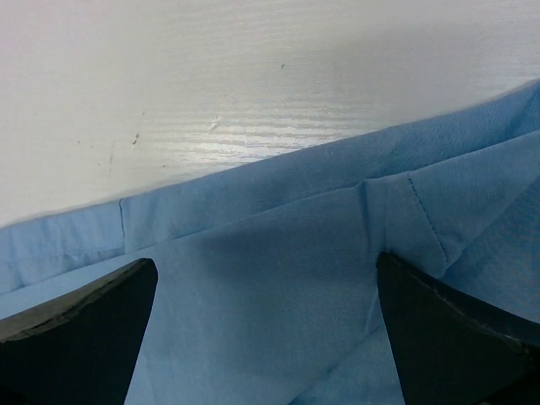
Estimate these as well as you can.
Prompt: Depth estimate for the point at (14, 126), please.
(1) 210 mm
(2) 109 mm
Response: (1) 210 mm

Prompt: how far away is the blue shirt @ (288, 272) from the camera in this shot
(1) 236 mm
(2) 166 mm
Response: (2) 166 mm

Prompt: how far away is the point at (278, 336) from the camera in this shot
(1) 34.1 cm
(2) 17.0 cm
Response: (2) 17.0 cm

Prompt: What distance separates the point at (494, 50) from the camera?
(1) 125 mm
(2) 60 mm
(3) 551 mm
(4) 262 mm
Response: (1) 125 mm

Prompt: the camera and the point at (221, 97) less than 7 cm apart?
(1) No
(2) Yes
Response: (1) No

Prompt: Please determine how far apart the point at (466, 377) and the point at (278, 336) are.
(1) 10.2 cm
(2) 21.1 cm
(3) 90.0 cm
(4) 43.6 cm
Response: (1) 10.2 cm

